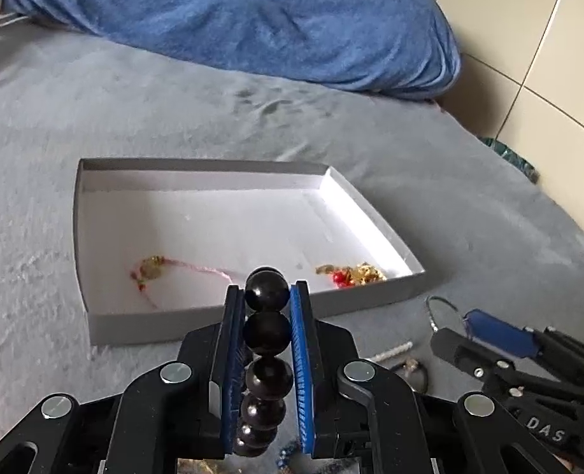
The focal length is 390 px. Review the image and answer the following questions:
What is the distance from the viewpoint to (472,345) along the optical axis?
0.20m

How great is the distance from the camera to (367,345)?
12.35 inches

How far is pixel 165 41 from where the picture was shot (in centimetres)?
80.6

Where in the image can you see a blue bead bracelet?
(308, 469)

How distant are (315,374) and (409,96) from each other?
1.12 metres

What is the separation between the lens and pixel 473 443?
5.8 centimetres

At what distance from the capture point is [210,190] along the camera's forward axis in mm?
411

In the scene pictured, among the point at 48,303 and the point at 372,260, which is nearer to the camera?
the point at 48,303

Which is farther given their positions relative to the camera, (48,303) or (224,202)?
(224,202)

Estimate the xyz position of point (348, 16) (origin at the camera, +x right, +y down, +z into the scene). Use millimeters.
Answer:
(162, -601, 949)

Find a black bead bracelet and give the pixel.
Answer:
[268, 361]

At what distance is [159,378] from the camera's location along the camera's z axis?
0.07 m

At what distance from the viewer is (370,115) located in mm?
839

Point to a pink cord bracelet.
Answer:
[153, 269]

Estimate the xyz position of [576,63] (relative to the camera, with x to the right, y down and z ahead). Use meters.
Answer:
(1.098, -0.620, 1.088)

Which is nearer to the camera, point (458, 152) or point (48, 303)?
point (48, 303)

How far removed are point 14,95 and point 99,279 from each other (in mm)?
378

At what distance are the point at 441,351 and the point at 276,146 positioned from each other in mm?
412

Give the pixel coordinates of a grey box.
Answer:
(153, 323)

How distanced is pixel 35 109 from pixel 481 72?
175.6cm

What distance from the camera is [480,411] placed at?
6.6 centimetres
